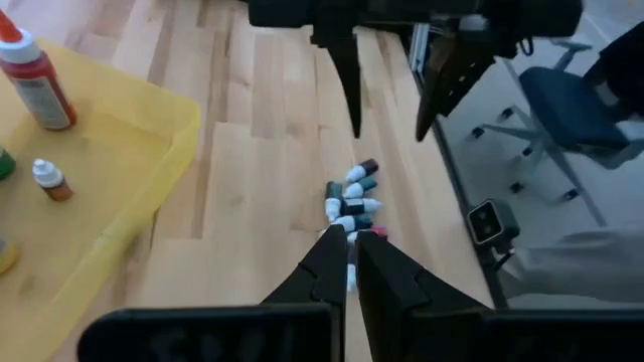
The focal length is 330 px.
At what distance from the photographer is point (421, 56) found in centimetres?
58.1

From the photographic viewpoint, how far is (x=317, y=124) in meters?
0.444

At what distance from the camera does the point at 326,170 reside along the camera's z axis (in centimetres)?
40.5

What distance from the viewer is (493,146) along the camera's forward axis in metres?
1.910

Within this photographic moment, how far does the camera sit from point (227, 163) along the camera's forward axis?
0.372m

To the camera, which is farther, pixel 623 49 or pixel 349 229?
pixel 623 49

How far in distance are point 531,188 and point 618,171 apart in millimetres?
773

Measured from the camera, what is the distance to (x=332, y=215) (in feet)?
1.178

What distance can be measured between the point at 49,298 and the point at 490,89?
2513 millimetres

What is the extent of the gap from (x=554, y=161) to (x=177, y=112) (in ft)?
7.116

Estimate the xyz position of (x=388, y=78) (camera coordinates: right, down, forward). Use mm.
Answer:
(107, -176, 545)

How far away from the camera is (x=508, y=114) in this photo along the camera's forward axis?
209.1 centimetres

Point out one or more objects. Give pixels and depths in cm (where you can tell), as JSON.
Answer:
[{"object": "vials", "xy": [351, 196], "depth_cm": 38.0}, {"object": "tray", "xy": [151, 172]}, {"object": "red bottle", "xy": [29, 74], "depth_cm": 28.0}]

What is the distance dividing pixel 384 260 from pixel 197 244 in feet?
0.903

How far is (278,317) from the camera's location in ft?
0.116

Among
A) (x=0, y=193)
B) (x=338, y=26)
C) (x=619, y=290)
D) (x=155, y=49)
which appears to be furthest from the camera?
(x=619, y=290)

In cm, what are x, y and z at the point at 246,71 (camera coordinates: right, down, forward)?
(-11.2, -15.9, 46.1)

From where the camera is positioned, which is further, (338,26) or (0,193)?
(0,193)
